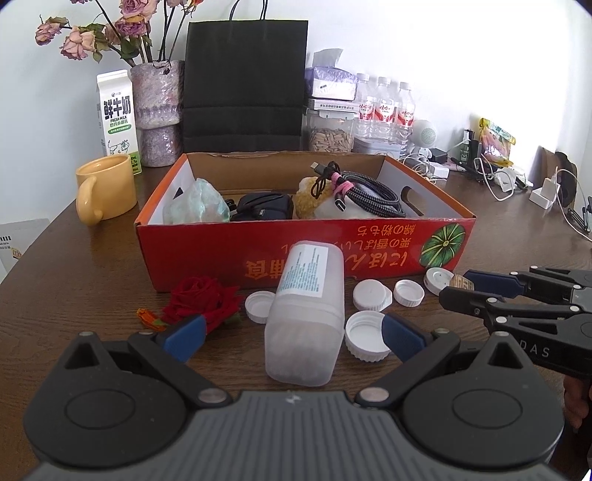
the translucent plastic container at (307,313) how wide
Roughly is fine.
40 millimeters
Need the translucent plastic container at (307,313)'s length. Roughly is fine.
97 millimeters
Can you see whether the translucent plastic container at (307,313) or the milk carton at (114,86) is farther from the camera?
the milk carton
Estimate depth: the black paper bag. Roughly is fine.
501 millimeters
